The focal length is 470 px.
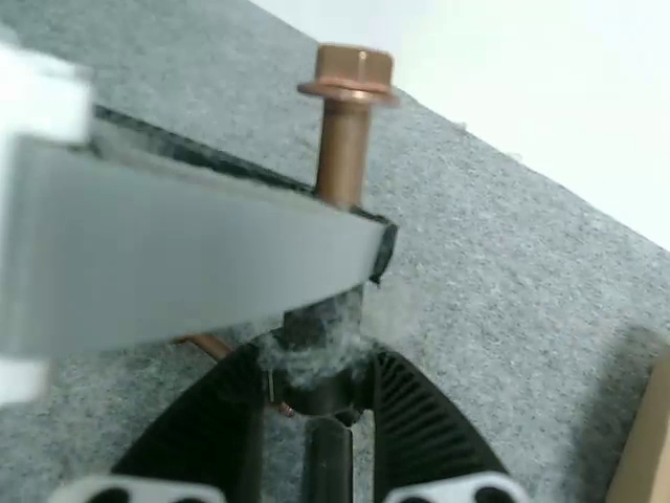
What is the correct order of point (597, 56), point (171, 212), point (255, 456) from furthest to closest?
point (597, 56)
point (255, 456)
point (171, 212)

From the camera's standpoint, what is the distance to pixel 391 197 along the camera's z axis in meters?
0.364

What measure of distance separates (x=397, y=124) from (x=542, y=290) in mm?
225

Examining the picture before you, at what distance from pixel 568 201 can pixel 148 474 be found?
432 mm

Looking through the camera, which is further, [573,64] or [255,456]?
[573,64]

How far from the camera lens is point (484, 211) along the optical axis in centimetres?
38.3

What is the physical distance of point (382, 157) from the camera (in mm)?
408

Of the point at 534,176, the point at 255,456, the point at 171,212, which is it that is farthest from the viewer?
the point at 534,176

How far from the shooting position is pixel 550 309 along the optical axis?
0.311m

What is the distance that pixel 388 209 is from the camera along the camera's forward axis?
0.351 meters

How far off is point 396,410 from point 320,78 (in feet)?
0.226

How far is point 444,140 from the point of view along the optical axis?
0.462 metres

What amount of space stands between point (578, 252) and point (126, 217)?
1.242 feet

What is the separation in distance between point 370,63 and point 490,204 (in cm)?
32.3

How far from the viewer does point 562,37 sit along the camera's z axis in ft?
1.312

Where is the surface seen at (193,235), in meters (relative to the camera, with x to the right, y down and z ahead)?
(-0.020, -0.002, 0.061)

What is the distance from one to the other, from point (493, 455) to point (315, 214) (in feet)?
0.172

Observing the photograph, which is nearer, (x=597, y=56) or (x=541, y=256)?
(x=541, y=256)

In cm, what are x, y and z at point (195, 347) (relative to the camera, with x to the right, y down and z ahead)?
(-7.3, 4.5, 22.6)

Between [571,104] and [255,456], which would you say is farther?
[571,104]

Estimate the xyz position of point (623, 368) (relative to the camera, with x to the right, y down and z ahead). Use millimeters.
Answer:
(167, 71, 288)

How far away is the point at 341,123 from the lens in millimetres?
96

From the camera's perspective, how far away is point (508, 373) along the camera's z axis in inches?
10.26
